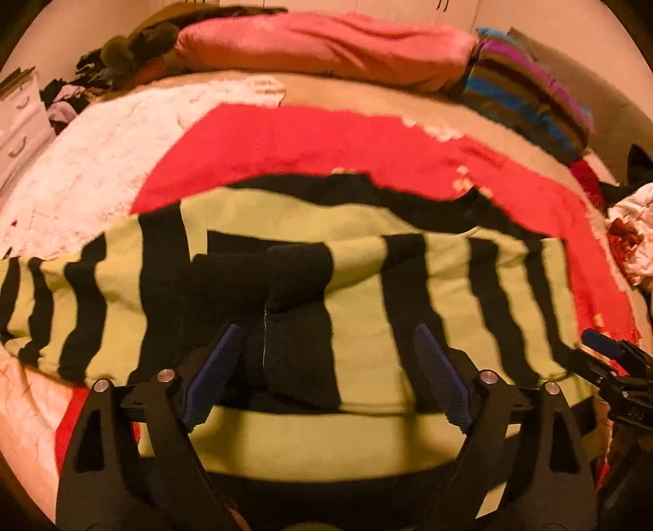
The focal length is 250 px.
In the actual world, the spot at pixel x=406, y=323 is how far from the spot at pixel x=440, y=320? Roughly 2.9 centimetres
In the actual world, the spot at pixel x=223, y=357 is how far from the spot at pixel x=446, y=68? Roughly 79.3 centimetres
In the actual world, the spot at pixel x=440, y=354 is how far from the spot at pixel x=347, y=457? Roughly 8.4 centimetres
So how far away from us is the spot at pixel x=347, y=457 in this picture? Roughly 10.9 centimetres
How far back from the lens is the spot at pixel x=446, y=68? Roughly 48.8 centimetres
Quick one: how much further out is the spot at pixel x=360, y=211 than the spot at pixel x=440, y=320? Roughly 4.7 centimetres
